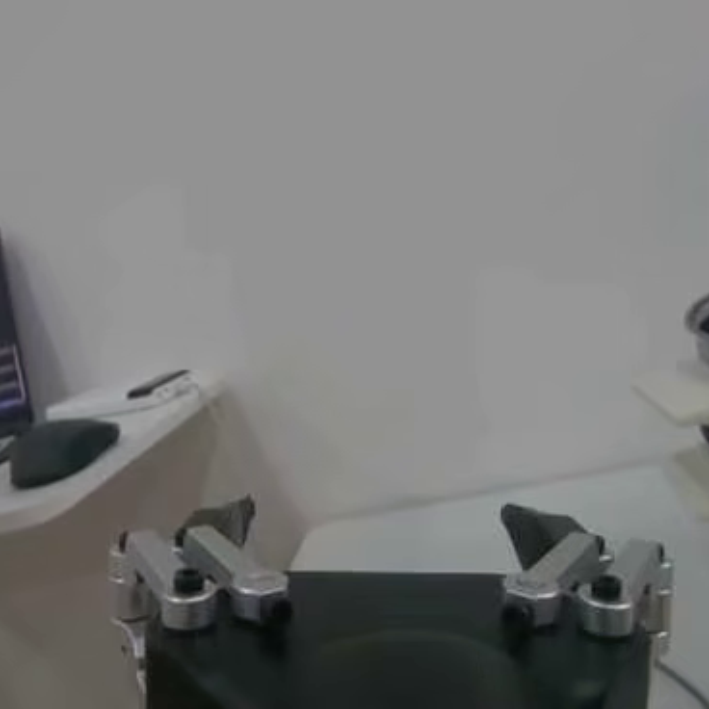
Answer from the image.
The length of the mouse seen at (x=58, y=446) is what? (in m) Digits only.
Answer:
0.091
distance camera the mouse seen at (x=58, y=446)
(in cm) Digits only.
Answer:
51.5
